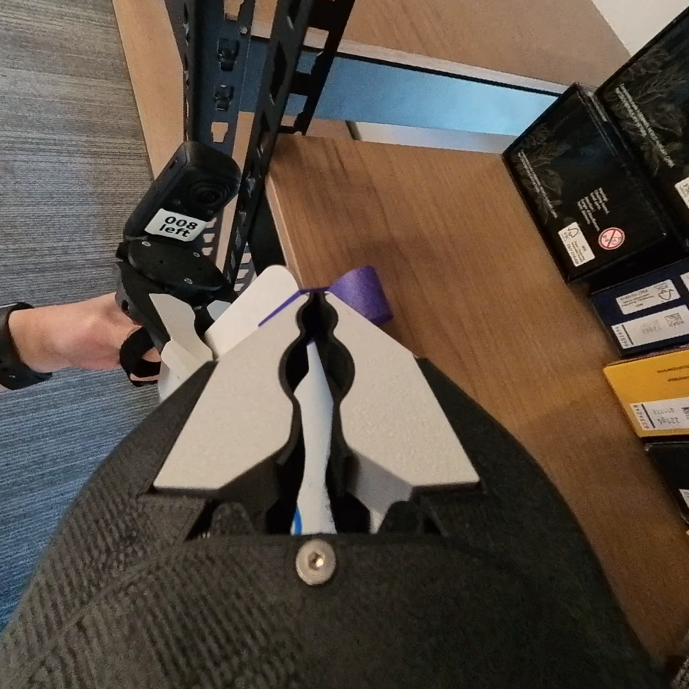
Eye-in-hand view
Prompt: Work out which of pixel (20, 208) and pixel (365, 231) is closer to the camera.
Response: Pixel (365, 231)

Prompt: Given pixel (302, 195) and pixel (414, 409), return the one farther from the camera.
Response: Pixel (302, 195)

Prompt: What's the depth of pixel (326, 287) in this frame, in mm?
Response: Approximately 160 mm

